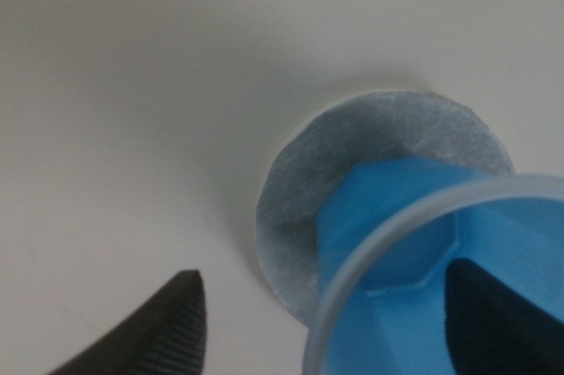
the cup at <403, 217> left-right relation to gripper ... Right
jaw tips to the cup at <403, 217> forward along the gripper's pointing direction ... 43 mm
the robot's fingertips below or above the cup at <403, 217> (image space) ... Below
